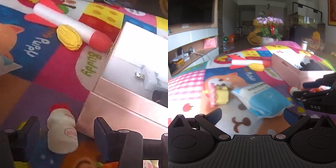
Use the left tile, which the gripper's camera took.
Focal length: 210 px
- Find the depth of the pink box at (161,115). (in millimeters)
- I'd say 160 millimeters.
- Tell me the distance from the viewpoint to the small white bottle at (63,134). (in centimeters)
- That's 17.2 centimeters.
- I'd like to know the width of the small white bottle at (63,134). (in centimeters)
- roughly 2.5 centimeters
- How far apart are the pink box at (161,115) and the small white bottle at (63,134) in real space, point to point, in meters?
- approx 0.085 meters
